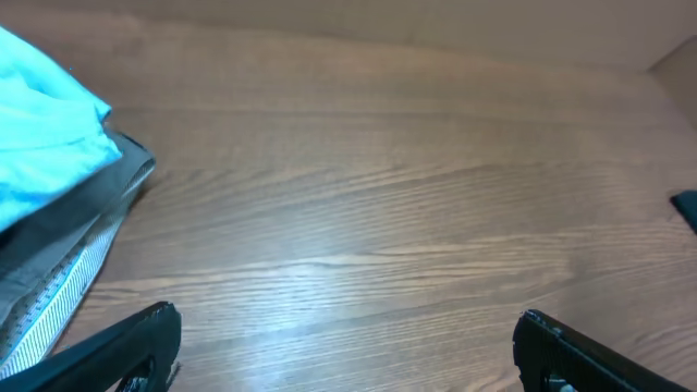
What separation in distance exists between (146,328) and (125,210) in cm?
34.2

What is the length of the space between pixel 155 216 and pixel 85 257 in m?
0.077

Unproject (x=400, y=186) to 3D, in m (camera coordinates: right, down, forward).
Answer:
(0.069, -0.014, 0.489)

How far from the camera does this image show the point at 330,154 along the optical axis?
479mm

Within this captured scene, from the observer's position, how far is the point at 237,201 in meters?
0.412

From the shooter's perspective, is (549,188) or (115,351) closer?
(115,351)

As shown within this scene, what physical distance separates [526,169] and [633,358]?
301 millimetres

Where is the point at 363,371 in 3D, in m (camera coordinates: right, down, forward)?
(0.014, 0.183, 0.370)

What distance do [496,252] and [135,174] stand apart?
1.460ft

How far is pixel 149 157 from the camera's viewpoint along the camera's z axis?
335 millimetres

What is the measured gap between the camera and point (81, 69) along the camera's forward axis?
42.6 cm

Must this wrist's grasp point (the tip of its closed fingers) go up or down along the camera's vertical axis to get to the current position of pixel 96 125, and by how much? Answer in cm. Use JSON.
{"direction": "up", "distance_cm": 8.4}

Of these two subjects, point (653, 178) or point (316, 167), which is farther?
point (653, 178)

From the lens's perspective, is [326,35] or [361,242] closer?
[361,242]

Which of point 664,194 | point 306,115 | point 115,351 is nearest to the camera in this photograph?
point 115,351

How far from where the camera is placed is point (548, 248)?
1.702 feet

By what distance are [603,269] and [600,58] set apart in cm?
51.5

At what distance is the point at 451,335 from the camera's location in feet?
1.364

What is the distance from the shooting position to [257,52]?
520 millimetres

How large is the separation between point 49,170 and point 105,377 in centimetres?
22.9

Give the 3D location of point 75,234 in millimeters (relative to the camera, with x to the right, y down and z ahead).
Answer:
(-230, 31, 293)

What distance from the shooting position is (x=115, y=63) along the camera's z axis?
0.443m

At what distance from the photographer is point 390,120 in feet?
1.765

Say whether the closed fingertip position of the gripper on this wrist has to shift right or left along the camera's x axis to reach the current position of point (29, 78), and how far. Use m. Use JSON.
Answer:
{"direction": "left", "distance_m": 0.214}

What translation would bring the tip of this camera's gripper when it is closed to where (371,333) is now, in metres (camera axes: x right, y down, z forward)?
(0.025, 0.117, 0.295)

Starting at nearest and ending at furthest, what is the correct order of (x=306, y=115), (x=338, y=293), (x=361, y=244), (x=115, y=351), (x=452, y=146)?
(x=115, y=351)
(x=338, y=293)
(x=361, y=244)
(x=306, y=115)
(x=452, y=146)

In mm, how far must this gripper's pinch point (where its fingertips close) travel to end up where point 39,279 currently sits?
294
